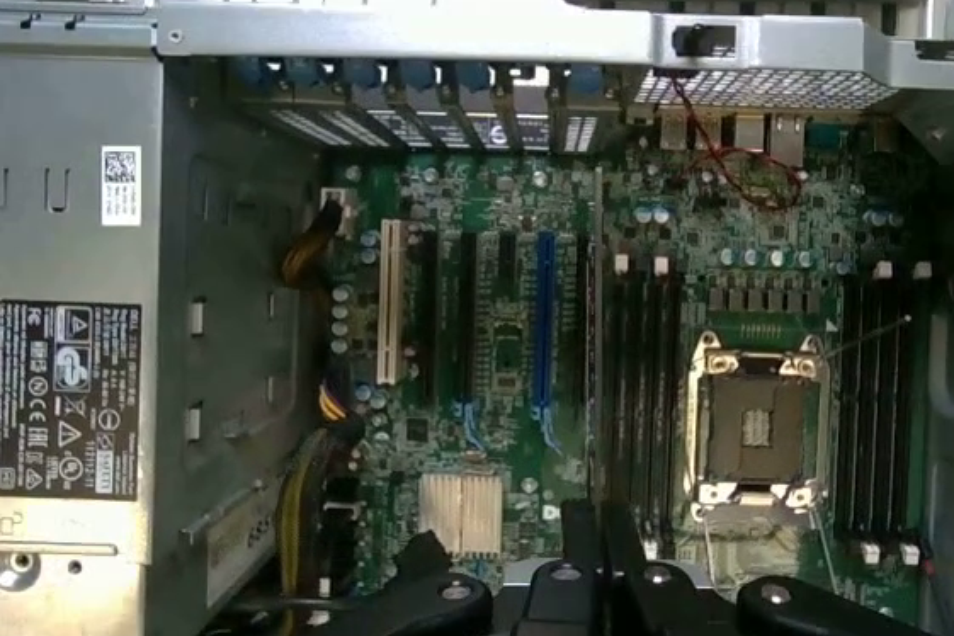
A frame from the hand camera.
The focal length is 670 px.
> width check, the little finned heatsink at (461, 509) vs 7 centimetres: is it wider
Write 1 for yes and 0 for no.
0
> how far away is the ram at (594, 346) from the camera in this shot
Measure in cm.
35.5 centimetres
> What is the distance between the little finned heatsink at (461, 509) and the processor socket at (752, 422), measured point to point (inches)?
6.4 inches
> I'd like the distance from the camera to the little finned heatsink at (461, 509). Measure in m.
0.356 metres
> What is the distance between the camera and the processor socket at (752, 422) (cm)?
36.1 centimetres
